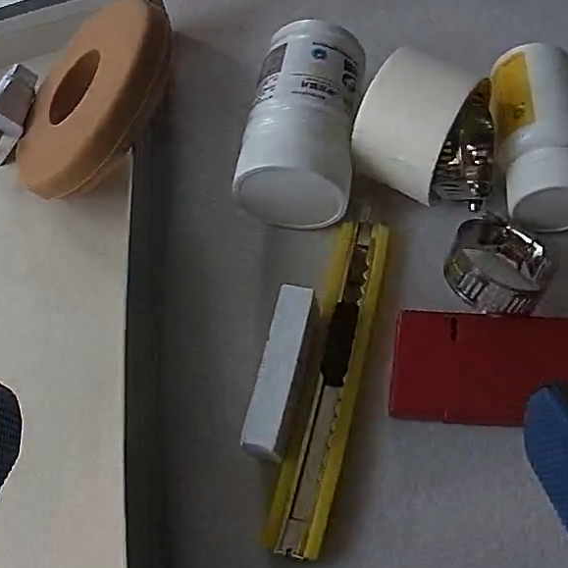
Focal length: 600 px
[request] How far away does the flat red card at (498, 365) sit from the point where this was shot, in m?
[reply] Approx. 0.164 m
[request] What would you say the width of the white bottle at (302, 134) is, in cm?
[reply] Approx. 3.5 cm
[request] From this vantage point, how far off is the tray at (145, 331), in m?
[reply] Approx. 0.176 m
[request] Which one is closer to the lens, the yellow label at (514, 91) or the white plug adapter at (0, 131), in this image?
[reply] The yellow label
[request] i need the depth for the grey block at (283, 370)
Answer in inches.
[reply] Approx. 6.3 in
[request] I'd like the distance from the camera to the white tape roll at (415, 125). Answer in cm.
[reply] Approx. 17.8 cm
